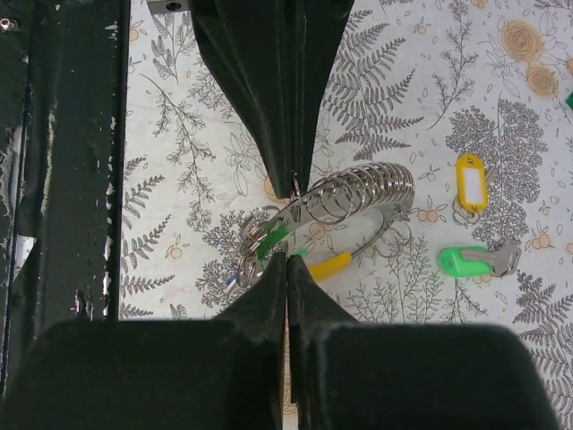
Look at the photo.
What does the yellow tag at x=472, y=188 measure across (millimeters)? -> 23 mm
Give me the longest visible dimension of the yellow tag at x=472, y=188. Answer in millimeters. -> 49 mm
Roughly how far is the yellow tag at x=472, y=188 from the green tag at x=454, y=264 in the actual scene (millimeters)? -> 64 mm
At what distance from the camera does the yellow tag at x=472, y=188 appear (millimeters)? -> 271 mm
